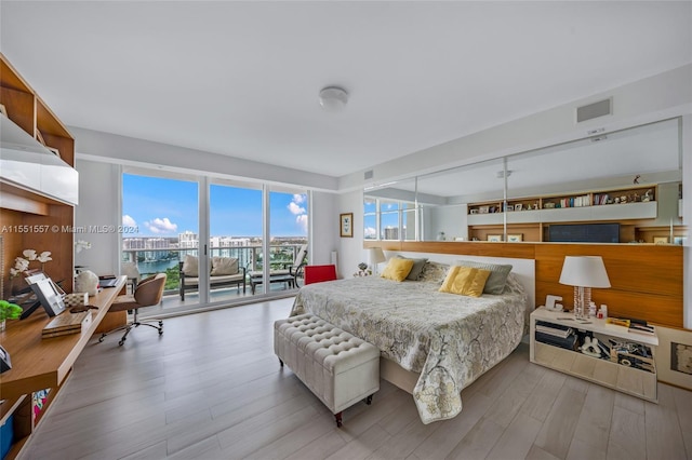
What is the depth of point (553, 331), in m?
2.518
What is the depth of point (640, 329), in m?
2.197
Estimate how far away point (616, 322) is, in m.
2.316
